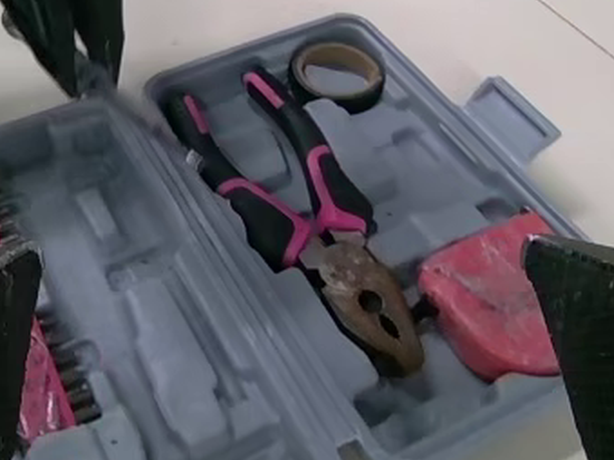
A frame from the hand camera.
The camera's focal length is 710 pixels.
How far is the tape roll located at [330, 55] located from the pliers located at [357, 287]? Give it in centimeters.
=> It comes to 13.4 cm.
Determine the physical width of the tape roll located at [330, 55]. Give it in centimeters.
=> Somewhere near 4.4 cm.
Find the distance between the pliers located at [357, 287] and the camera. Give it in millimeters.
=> 258 mm or so.
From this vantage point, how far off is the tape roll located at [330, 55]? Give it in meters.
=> That's 0.344 m.
